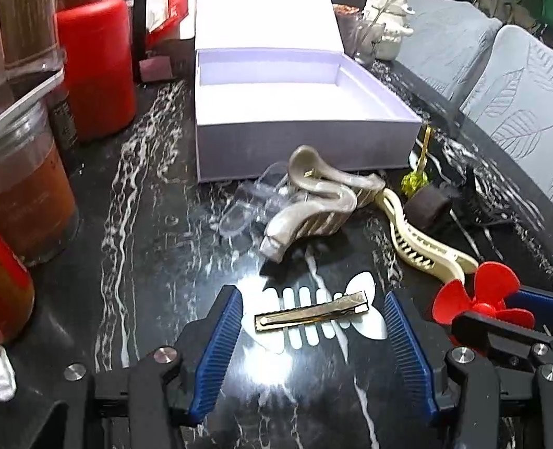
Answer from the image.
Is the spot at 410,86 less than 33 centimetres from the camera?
no
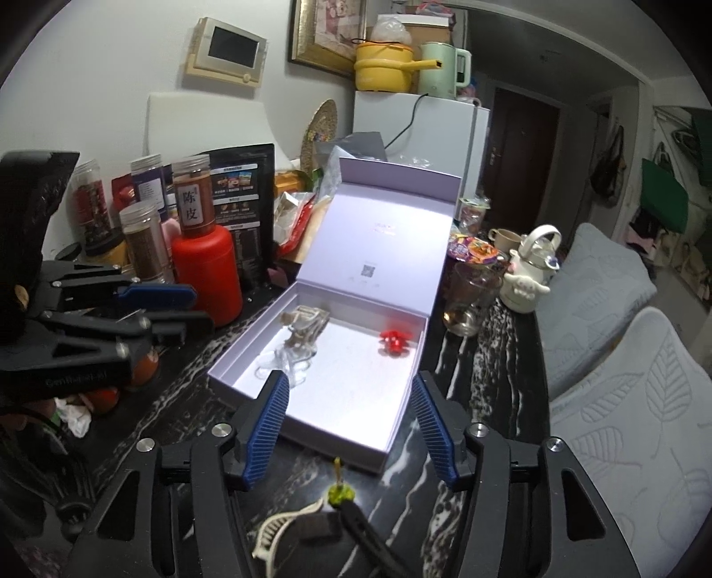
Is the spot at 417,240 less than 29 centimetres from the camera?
no
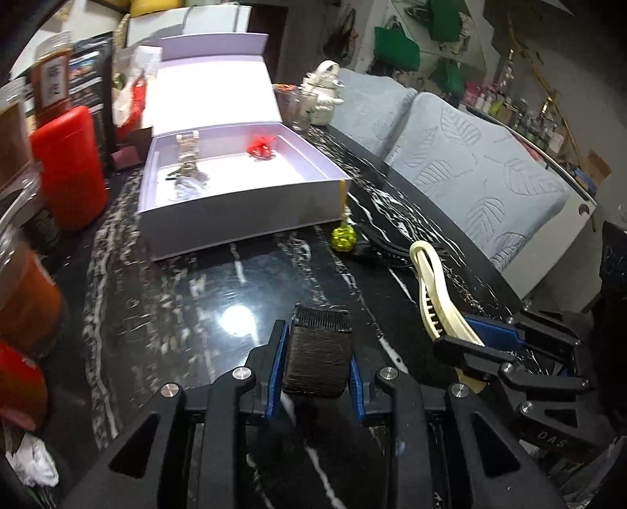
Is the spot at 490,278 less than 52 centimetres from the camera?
yes
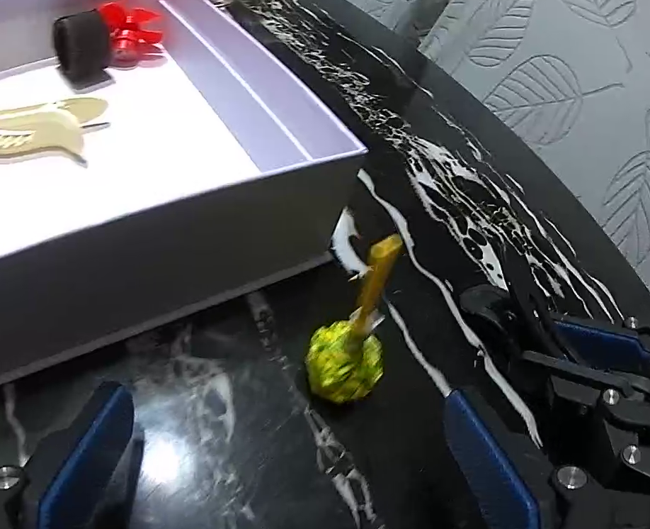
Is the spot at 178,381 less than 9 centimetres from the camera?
no
